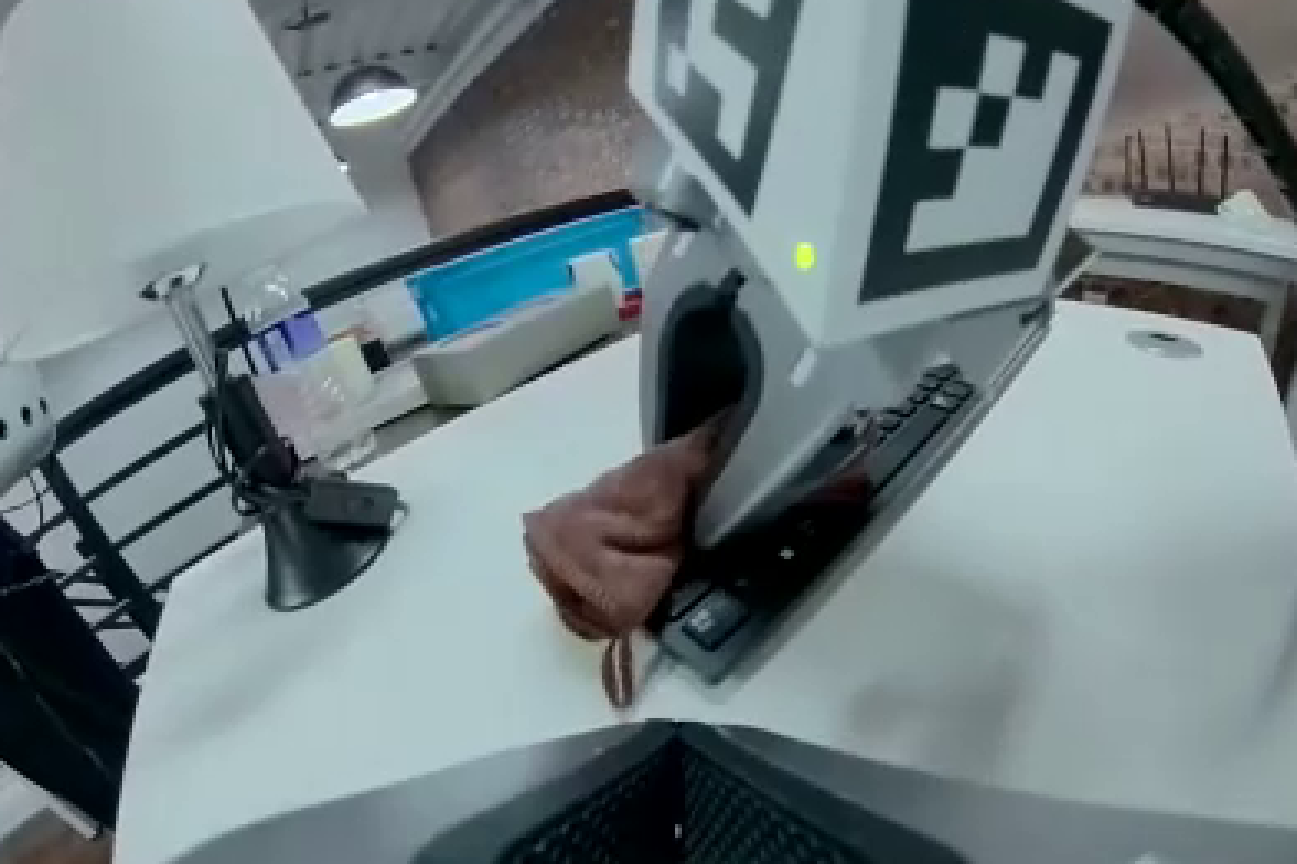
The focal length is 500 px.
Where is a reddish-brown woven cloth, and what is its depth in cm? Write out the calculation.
Position in the image: (600, 547)
Endpoints: (528, 515), (677, 570)
Apparent size = √((677 - 528)² + (570 - 515)²) = 159 px
Physical size ≈ 5.6 cm
Depth = focal length × physical size / apparent size = 500 × 5.6 / 159 = 17.6 cm
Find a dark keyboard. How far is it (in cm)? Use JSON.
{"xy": [732, 594], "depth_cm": 17.8}
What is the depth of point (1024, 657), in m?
0.14
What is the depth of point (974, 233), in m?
0.07
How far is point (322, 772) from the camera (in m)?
0.16
